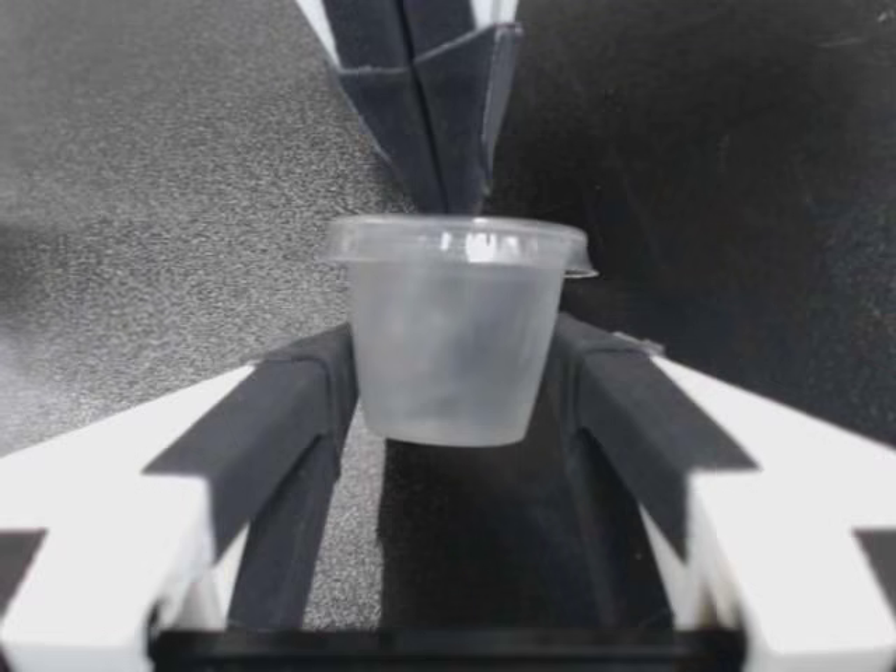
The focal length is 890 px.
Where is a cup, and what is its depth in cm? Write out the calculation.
Location: (448, 343)
Edges: (460, 217), (460, 445)
Span in pixels = 445 - 217 = 228 px
True span ≈ 2.8 cm
Depth = focal length × true span / span in pixels = 890 × 2.8 / 228 = 10.9 cm
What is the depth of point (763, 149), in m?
0.16
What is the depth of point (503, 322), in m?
0.11
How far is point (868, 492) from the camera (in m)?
0.07
